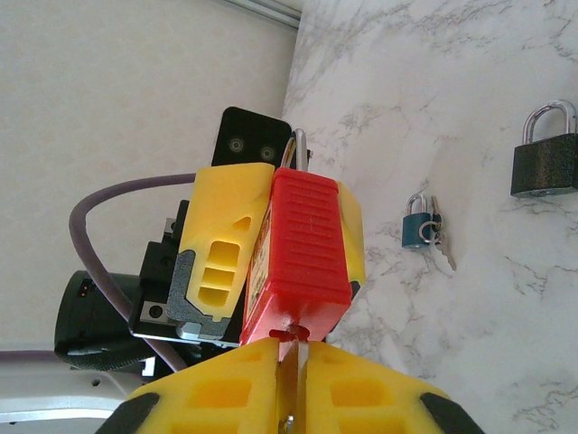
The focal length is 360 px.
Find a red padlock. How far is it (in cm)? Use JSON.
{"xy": [302, 244], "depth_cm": 9.0}
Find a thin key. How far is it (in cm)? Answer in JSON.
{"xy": [291, 339], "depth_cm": 9.0}
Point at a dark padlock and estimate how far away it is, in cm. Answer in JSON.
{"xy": [545, 163], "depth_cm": 18.0}
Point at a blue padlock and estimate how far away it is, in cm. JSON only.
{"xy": [418, 231], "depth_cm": 26.2}
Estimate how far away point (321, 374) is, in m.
0.071
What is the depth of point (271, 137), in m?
0.202
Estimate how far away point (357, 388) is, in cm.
7.1
